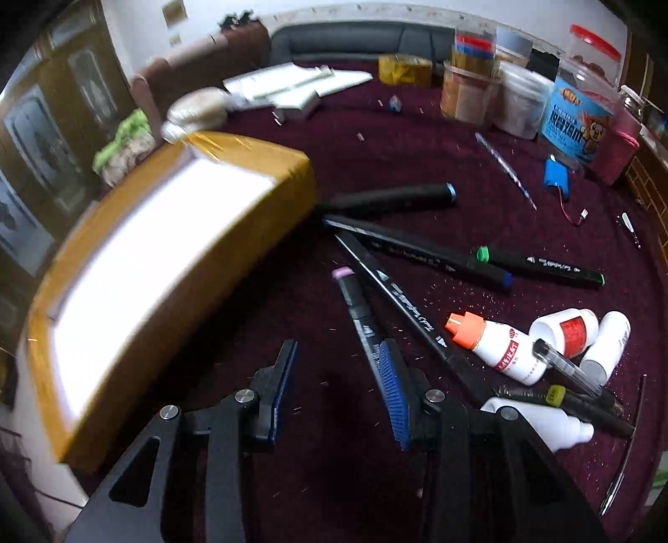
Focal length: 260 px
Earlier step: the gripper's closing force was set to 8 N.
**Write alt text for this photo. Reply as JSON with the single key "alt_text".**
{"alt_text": "Gripper jaws above a cluttered maroon-covered table with markers, glue-like bottles, plastic jars and a tape-edged box"}

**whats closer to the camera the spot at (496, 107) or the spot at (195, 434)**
The spot at (195, 434)

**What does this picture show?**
A black two-fingered gripper reaches over a table with a dark maroon cloth, where markers, small bottles, plastic jars and a box edged in tan tape are spread out.

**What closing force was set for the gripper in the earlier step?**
The closing force was set to 8 N.

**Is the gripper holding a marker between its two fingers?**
No, its fingers are open.

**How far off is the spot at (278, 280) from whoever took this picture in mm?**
About 156 mm

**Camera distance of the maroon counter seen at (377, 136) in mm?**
About 233 mm

